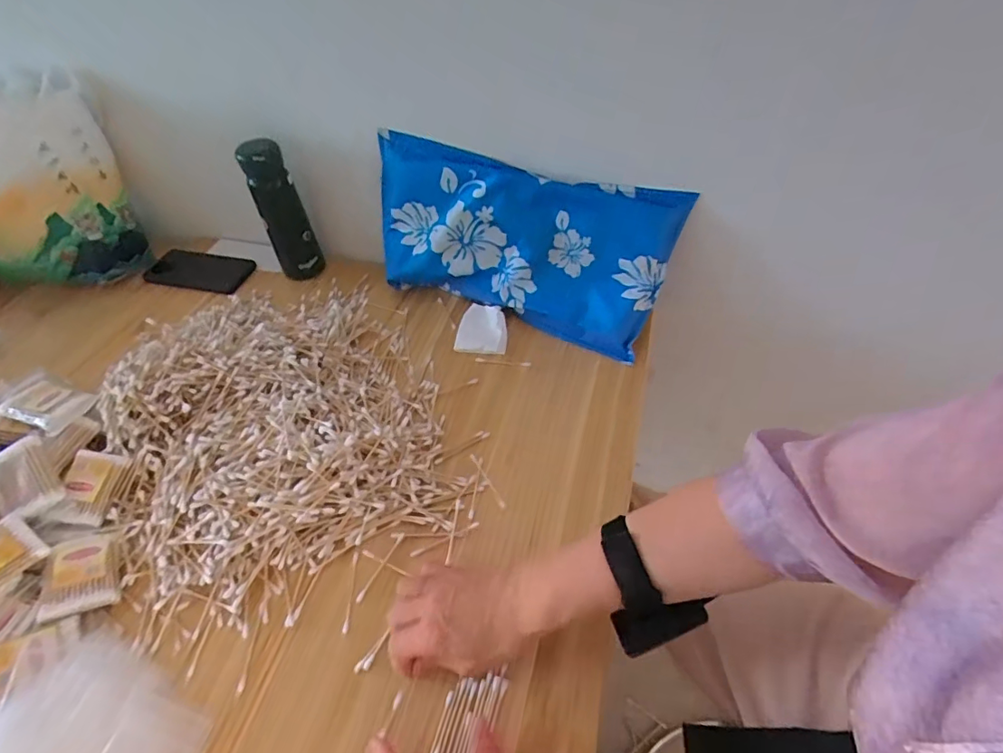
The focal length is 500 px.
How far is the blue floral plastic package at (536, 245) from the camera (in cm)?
63.9
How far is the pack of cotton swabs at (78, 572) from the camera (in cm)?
45.6
